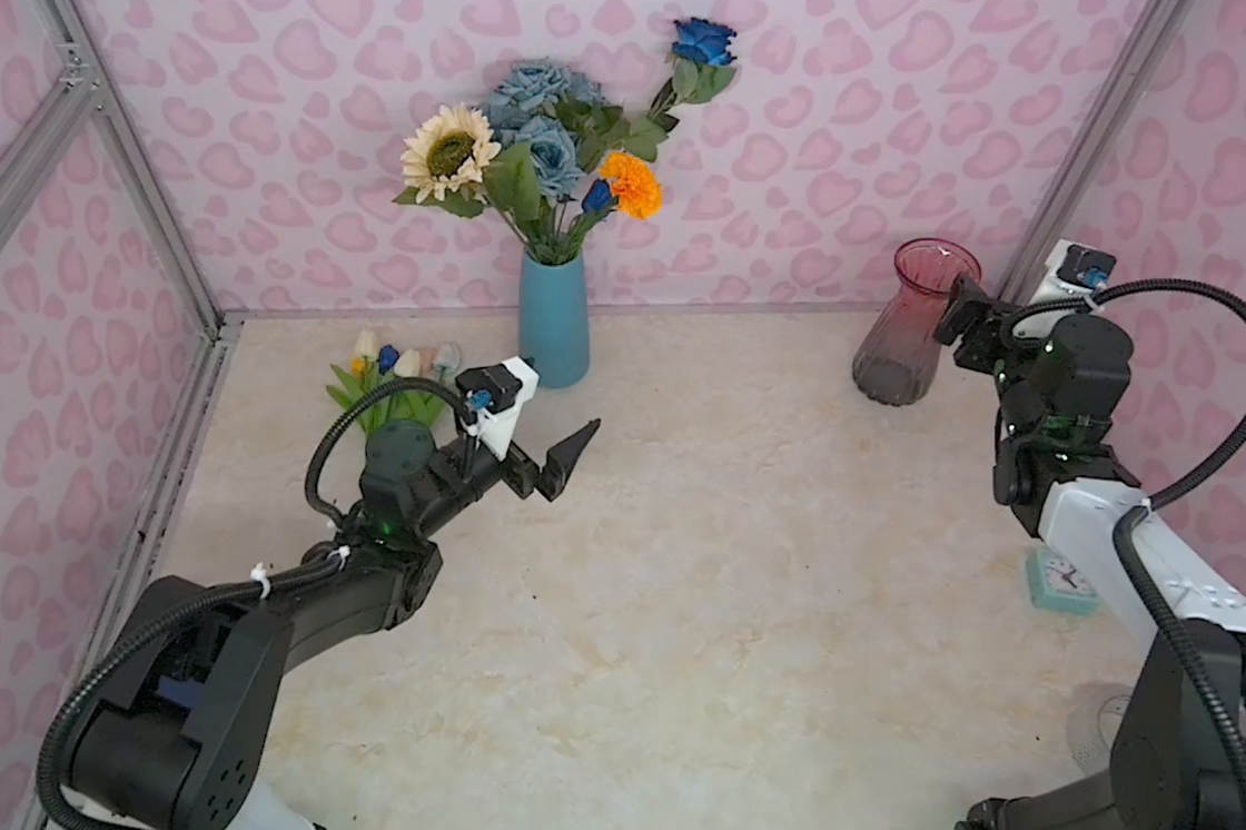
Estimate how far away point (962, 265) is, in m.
1.004
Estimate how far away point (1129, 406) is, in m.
1.022
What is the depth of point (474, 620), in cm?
93.1
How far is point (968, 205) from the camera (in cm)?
113.7
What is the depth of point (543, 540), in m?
0.990
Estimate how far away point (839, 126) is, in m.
1.042
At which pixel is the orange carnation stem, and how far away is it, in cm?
(636, 190), 86.9 cm
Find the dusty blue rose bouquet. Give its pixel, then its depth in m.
(561, 149), 0.888 m
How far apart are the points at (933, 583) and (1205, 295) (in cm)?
44.6
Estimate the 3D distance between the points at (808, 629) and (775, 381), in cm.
35.4
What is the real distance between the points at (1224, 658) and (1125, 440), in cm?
68.6
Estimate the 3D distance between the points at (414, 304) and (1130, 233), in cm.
94.8
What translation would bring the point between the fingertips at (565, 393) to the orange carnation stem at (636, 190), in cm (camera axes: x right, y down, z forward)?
7.4, -21.1, 4.5
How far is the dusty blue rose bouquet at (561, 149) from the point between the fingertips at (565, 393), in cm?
26.7
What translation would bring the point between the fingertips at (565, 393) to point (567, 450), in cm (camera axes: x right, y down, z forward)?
0.2, 5.1, -6.5
